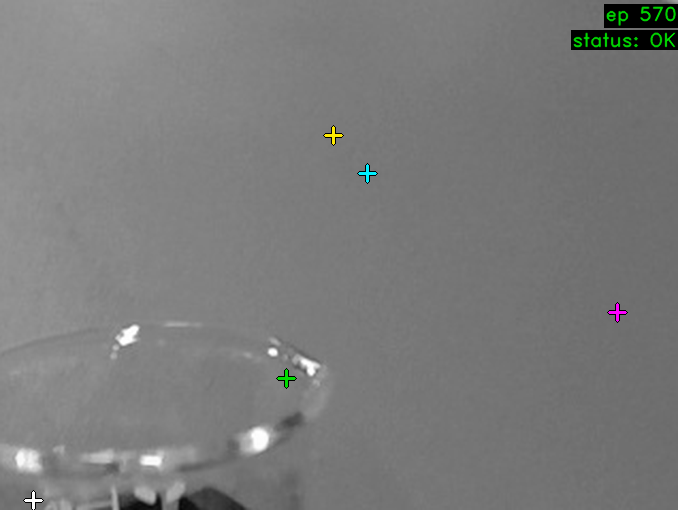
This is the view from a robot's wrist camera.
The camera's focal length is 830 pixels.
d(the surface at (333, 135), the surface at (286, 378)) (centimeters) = 9.9
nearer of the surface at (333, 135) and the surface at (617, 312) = surface at (617, 312)
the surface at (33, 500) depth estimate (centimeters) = 9.4
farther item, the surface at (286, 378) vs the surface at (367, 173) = surface at (367, 173)
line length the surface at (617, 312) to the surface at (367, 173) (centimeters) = 8.0
